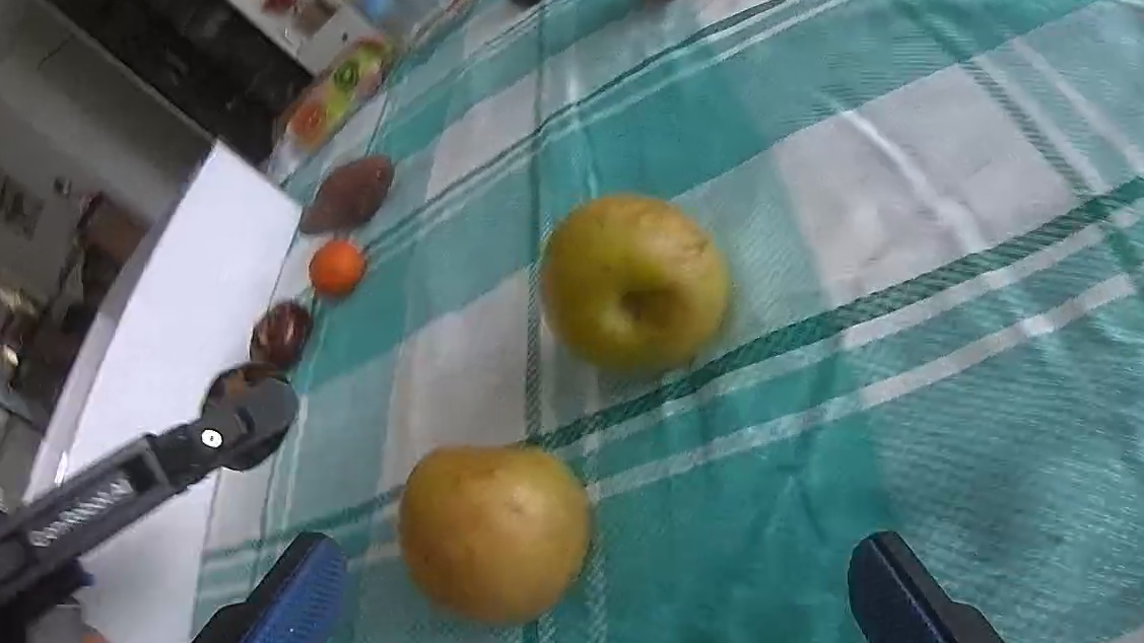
Which way, left or right, should the cloth at (x=1021, y=110) be pushed, as seen from the camera, to bring it to the middle of the picture?
Left

Would you need to add to the cloth at (x=1021, y=110)'s x-coordinate to reach the centre's x?
No

